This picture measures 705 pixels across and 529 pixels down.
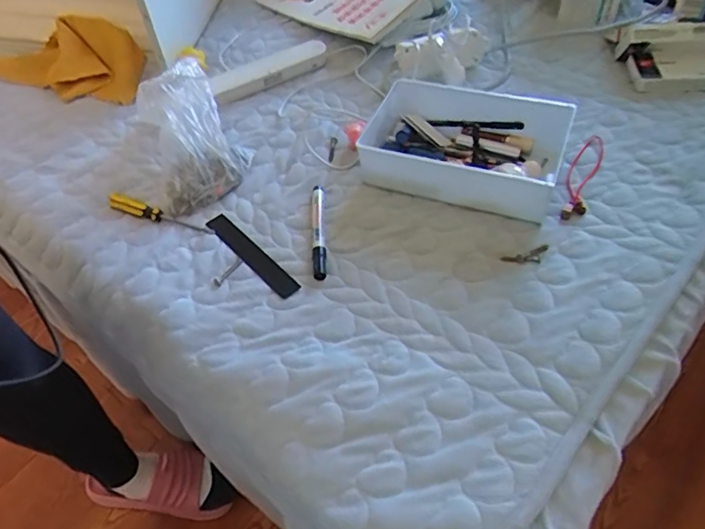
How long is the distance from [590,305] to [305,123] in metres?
0.426

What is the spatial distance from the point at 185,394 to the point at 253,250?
171 millimetres

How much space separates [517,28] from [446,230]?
16.83 inches

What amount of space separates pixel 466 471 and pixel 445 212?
290 millimetres

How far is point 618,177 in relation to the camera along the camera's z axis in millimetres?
626

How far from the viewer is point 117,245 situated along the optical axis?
1.988ft

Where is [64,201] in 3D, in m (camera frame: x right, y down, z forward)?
(-0.352, -0.077, 0.656)

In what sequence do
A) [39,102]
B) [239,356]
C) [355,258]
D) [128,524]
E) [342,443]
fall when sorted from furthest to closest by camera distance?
1. [128,524]
2. [39,102]
3. [355,258]
4. [239,356]
5. [342,443]

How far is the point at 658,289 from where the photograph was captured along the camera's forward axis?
0.514 meters

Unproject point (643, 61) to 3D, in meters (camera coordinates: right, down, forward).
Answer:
(0.398, -0.278, 0.734)

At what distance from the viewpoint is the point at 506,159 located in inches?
25.19

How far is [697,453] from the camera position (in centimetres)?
86.8

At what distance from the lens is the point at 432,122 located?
0.683 m

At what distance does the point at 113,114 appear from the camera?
0.758 m

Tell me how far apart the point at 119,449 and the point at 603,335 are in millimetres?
667

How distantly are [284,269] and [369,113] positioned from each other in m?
0.292

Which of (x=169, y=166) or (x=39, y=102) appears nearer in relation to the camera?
(x=169, y=166)

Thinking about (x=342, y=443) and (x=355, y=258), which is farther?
(x=355, y=258)

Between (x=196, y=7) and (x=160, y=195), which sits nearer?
(x=160, y=195)

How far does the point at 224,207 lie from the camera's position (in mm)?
644

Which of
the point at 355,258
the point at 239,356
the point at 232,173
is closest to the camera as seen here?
the point at 239,356

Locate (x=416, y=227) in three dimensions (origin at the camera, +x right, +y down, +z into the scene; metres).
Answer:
(0.071, -0.041, 0.594)

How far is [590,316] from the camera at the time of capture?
0.505m
